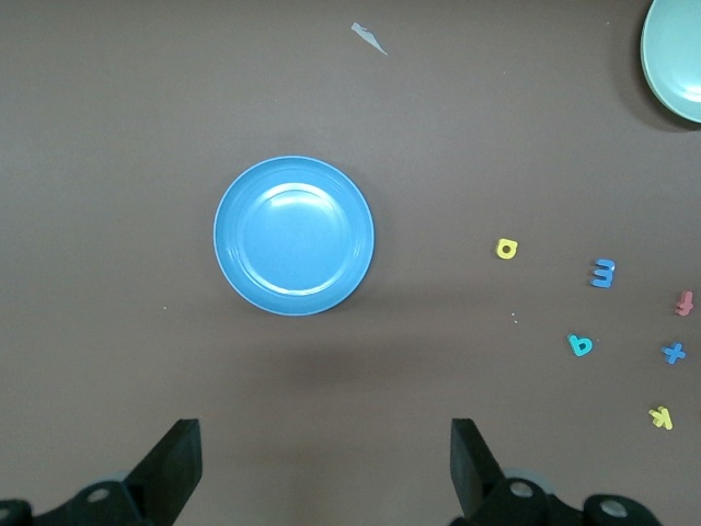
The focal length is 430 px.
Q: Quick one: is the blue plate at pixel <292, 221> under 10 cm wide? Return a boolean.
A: false
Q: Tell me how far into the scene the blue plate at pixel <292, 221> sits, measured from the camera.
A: 53.6 cm
